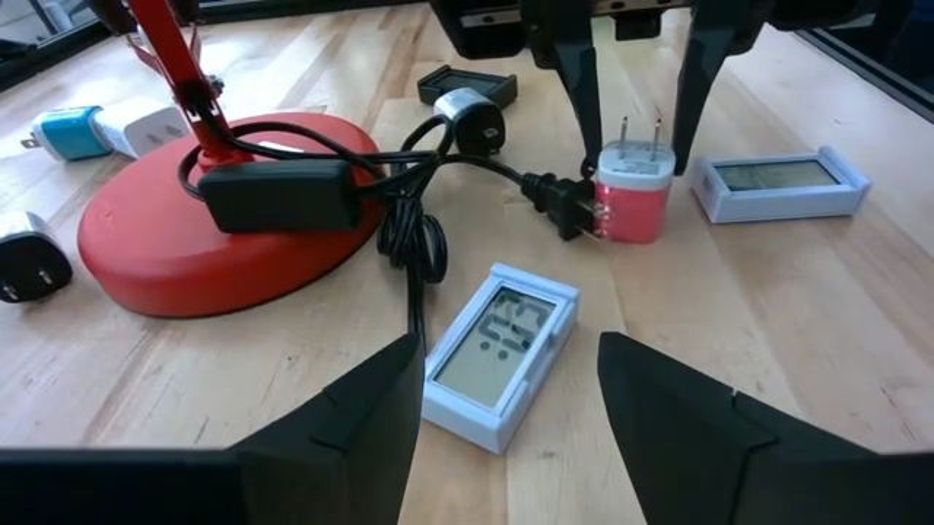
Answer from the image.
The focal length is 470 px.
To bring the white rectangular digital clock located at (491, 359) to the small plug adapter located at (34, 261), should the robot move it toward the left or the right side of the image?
left
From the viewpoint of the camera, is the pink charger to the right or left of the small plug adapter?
right
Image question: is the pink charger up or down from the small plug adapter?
up
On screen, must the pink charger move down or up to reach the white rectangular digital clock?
down
